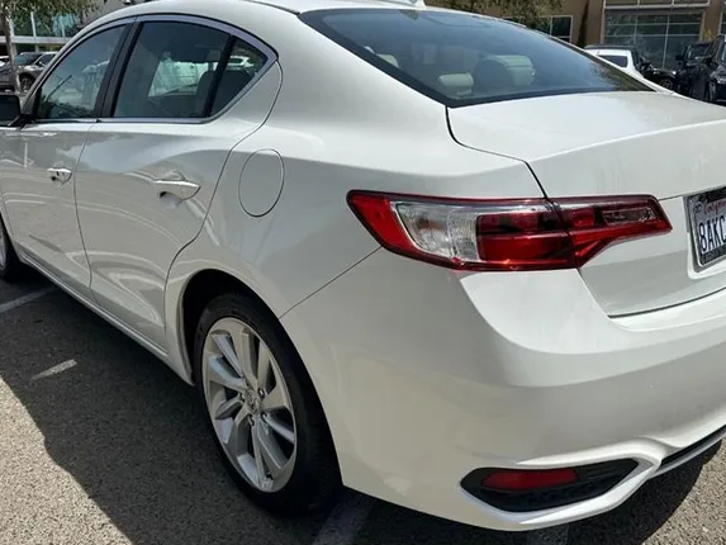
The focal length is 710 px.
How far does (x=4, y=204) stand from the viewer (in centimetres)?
434

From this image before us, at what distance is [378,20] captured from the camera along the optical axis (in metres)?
2.64

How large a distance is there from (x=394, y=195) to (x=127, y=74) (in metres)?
1.89

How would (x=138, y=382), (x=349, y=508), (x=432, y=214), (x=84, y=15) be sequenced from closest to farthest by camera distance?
(x=432, y=214), (x=349, y=508), (x=138, y=382), (x=84, y=15)

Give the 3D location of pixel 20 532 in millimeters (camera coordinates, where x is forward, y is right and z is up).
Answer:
(2425, -1148, -874)

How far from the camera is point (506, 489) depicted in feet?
5.84

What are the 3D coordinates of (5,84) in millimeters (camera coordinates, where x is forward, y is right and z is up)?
(28524, -14194, 7483)

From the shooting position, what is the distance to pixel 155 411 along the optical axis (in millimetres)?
3194

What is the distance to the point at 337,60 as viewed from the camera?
2.23 m

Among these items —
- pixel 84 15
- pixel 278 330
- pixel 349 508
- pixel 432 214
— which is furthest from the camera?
pixel 84 15

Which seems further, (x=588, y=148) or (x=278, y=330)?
(x=278, y=330)

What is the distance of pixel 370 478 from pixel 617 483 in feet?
2.16

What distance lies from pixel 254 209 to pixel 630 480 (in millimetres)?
1291

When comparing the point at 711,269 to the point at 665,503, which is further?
the point at 665,503

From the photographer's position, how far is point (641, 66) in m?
17.9

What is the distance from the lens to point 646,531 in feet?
7.69

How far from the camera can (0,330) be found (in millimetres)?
4078

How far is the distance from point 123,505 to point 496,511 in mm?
1420

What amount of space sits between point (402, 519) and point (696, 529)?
98 cm

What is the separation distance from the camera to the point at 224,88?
101 inches

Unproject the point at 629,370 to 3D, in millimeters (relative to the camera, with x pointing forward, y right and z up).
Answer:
(1732, 654, -241)

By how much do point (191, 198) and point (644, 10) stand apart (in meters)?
37.0

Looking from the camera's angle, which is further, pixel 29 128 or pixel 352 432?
pixel 29 128
